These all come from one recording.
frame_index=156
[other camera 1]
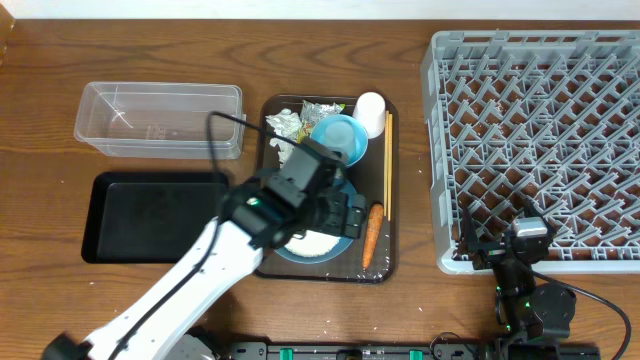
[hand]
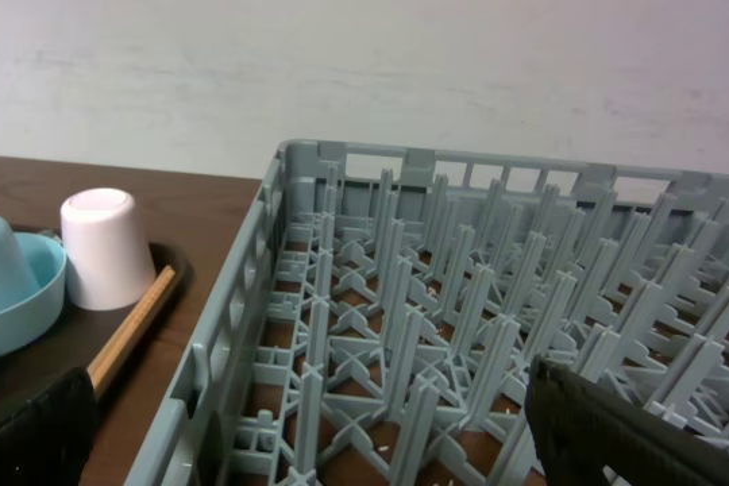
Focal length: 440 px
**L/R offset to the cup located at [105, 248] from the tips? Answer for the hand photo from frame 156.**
Something like 0.15m to the left.

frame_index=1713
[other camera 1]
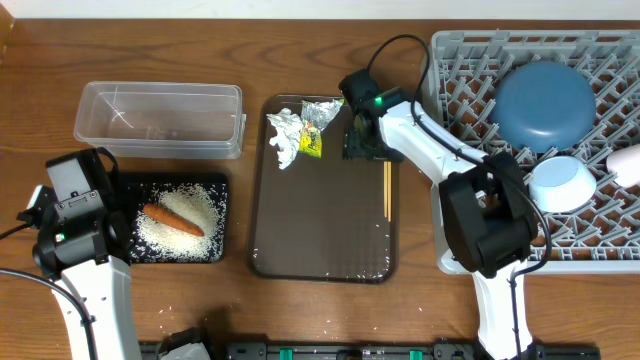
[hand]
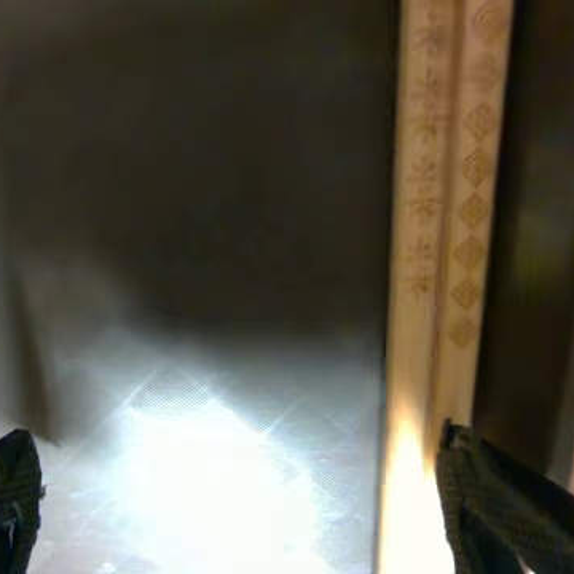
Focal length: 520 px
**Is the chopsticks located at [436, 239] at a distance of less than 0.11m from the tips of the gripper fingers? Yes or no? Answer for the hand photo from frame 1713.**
Yes.

